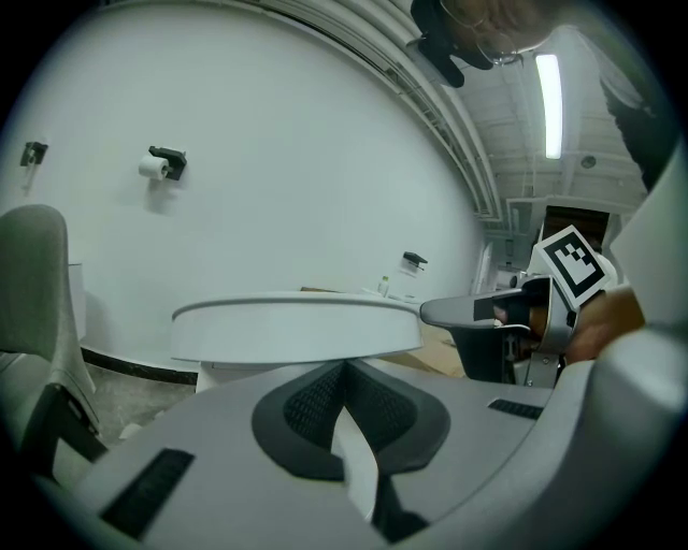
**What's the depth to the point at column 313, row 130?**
Maybe 74.0 cm.

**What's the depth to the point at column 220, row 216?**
Maybe 60.3 cm.

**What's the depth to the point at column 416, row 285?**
Maybe 155.3 cm.

